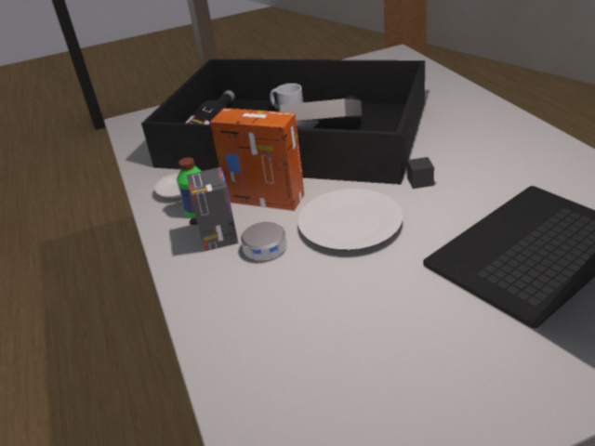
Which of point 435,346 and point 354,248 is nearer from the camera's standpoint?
point 435,346

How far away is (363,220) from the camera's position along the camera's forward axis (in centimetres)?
117.5

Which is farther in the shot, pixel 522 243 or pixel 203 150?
pixel 203 150

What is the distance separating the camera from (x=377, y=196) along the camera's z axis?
1217 mm

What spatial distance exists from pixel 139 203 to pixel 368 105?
66.6 cm

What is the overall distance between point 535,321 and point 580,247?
0.22 m

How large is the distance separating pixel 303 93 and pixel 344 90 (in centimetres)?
11.7

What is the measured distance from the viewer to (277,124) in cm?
113.2

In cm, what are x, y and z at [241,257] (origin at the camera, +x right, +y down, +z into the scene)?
(-10.6, 6.6, 112.6)

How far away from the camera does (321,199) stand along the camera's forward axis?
4.035 ft

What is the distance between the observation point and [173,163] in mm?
1421

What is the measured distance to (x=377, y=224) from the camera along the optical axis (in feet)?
3.80

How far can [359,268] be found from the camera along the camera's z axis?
1.07 m

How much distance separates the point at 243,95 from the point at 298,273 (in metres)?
0.80

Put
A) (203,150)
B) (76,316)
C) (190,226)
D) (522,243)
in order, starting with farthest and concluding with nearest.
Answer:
(76,316) → (203,150) → (190,226) → (522,243)

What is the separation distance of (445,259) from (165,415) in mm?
1268

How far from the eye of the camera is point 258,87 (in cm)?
167.9

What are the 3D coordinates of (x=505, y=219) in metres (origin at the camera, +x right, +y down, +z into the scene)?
(0.389, -0.006, 1.116)

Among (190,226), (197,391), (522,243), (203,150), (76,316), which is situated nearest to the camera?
(197,391)

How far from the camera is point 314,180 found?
132.2cm

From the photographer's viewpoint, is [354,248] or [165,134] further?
[165,134]

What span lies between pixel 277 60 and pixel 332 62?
6.03 inches

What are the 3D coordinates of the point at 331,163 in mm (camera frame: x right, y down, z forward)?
(74, -130, 1291)
